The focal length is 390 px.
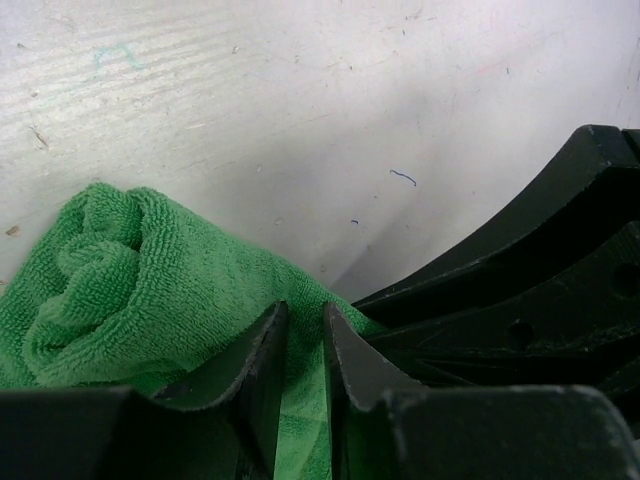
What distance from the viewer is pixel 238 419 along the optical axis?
0.076 meters

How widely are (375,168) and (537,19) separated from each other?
21.3 centimetres

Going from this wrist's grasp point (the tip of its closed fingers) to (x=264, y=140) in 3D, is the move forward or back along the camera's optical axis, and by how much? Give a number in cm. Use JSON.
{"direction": "forward", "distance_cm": 2.0}

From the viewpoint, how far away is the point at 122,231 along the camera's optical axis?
4.56 inches

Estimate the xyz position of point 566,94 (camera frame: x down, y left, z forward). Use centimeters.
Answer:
(-13.3, -21.4, 34.4)

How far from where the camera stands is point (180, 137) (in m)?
0.146

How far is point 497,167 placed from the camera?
11.23 inches

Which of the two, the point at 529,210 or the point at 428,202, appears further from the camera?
the point at 428,202

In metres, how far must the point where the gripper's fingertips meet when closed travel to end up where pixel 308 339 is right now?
0.013

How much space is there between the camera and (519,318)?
4.43 inches

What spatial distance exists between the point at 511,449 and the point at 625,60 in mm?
549

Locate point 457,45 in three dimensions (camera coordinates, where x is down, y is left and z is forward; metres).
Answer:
(-0.124, -0.082, 0.243)

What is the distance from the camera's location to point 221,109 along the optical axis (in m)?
0.155

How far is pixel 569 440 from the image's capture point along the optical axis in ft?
0.102

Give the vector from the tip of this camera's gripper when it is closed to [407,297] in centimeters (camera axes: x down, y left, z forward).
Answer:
(-0.3, -4.0, 0.5)

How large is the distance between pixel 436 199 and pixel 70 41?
0.198 metres

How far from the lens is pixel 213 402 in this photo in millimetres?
63

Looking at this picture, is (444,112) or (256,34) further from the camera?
(444,112)

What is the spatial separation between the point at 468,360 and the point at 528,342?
22mm

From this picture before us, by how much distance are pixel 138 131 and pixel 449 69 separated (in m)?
0.189

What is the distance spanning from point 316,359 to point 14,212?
113 mm

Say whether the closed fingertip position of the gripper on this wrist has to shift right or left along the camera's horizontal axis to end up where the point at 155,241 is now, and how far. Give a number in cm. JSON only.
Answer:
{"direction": "left", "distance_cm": 4.2}

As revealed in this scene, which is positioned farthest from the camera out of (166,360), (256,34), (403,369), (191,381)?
(256,34)

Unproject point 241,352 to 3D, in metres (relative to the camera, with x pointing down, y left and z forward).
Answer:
(0.027, 0.021, 0.096)

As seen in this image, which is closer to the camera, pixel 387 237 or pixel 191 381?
pixel 191 381

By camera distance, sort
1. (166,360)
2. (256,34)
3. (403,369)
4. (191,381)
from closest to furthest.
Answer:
(191,381) → (166,360) → (403,369) → (256,34)

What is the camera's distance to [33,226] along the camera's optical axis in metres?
0.121
